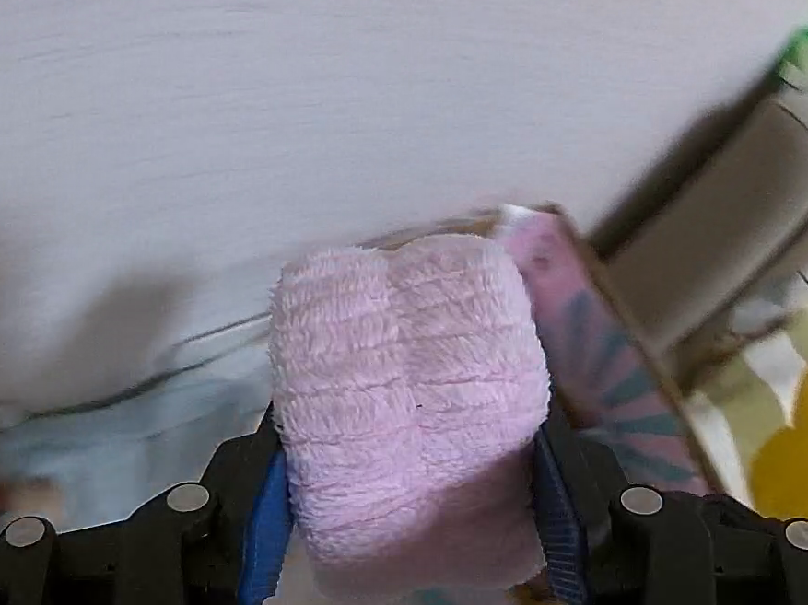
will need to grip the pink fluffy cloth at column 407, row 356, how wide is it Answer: 0.049 meters
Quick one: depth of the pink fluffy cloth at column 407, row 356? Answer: 0.102 meters
